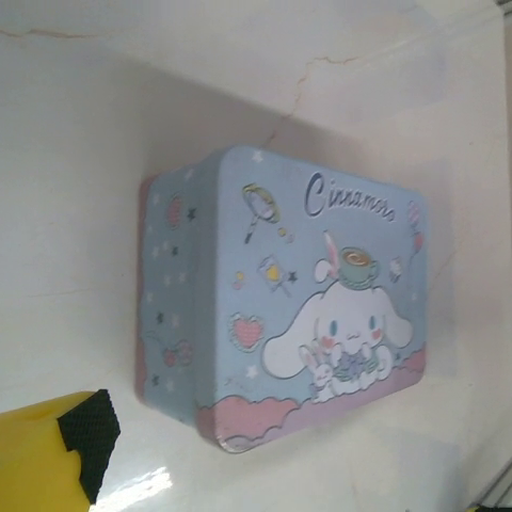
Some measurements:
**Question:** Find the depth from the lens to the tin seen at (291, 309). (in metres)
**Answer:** About 0.195 m.

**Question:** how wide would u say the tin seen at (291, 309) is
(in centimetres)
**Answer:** Close to 12.7 cm.

